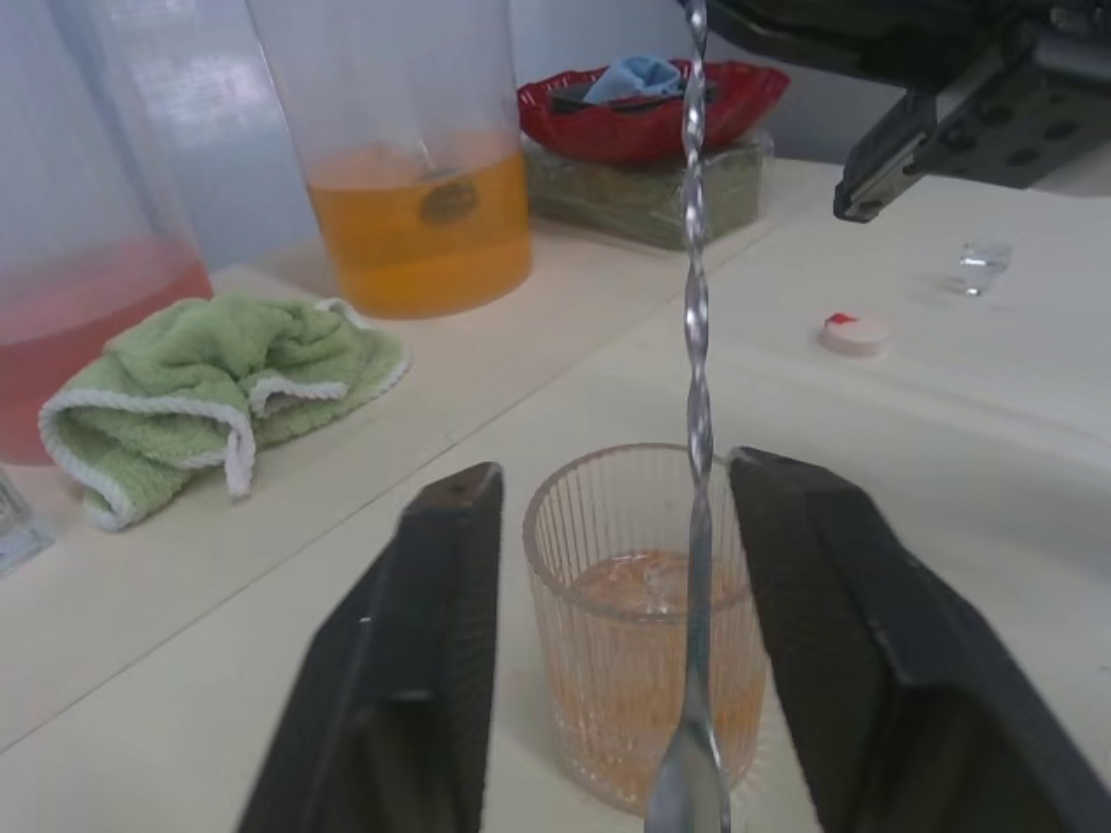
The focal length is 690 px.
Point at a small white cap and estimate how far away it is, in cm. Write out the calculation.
Pixel: (854, 337)
Edge pixels: (822, 330), (884, 342)
Size in pixels = √((884 − 822)² + (342 − 330)²) = 63 px
Real size ≈ 3.6 cm
Depth = focal length × real size ÷ size in pixels = 690 × 3.6 ÷ 63 = 39.4 cm
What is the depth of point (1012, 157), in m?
0.141
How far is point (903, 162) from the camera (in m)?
0.156
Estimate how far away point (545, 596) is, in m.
0.180
